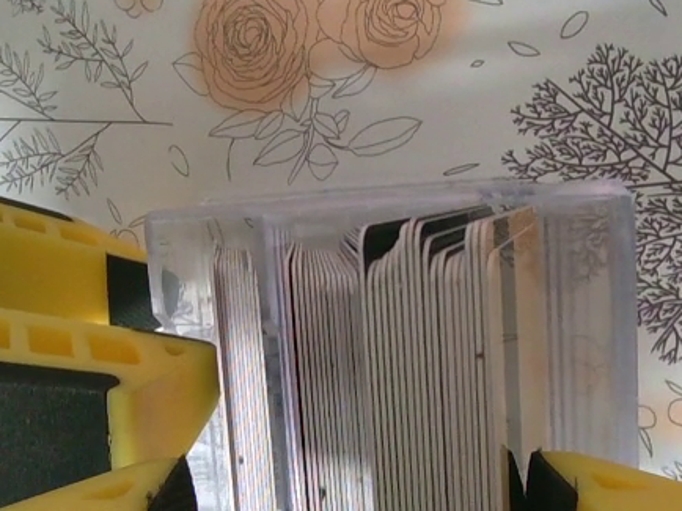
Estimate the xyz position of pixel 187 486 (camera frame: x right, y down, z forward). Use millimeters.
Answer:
(-23, 35, 92)

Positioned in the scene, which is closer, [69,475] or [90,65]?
[69,475]

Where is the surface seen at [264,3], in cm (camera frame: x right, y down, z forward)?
(-2.1, -7.0, 17.1)

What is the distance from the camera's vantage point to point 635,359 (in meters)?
0.143

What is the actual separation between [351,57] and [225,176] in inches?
2.01

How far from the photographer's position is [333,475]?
0.331ft

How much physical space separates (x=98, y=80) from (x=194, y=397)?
0.118 metres

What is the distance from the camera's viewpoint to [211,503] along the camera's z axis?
0.641ft

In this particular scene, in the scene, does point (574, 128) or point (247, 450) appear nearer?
point (247, 450)

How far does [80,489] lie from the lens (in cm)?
7.9

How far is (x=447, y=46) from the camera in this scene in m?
0.152

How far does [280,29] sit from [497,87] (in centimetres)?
6.3

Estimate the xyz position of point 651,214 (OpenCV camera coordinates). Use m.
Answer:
(0.071, -0.009, 0.139)

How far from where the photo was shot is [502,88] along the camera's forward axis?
0.487 ft

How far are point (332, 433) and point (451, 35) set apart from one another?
0.103 meters

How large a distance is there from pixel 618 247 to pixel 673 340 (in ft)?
0.082

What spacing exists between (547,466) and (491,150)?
0.286ft

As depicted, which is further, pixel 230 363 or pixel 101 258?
pixel 101 258

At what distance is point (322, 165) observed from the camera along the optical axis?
169mm

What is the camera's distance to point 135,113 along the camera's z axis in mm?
193

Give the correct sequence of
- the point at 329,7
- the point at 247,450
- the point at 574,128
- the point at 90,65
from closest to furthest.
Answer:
the point at 247,450, the point at 574,128, the point at 329,7, the point at 90,65

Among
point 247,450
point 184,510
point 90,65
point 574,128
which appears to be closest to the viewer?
point 184,510

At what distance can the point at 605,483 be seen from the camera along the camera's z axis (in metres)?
0.078
